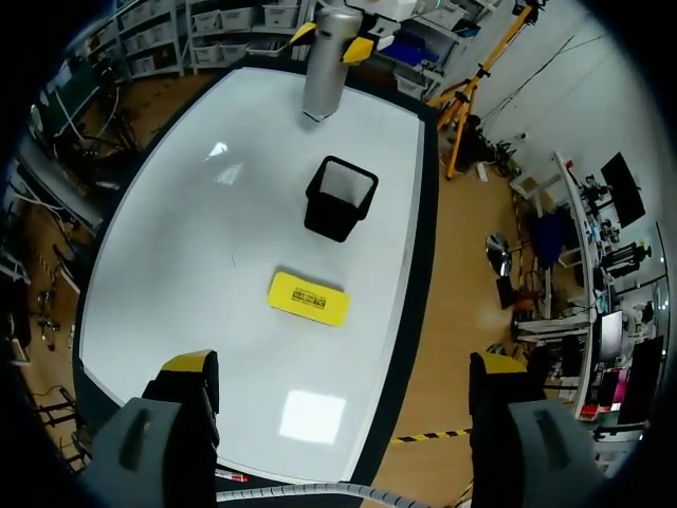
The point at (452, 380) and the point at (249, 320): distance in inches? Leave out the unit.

54.1

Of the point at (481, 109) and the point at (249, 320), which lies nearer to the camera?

point at (249, 320)

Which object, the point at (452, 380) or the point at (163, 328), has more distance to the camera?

point at (452, 380)

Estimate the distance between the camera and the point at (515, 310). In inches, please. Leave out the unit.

55.8

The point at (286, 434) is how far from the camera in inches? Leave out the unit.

10.0

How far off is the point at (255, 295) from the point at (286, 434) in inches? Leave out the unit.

8.8

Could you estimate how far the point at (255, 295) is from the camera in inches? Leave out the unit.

12.0

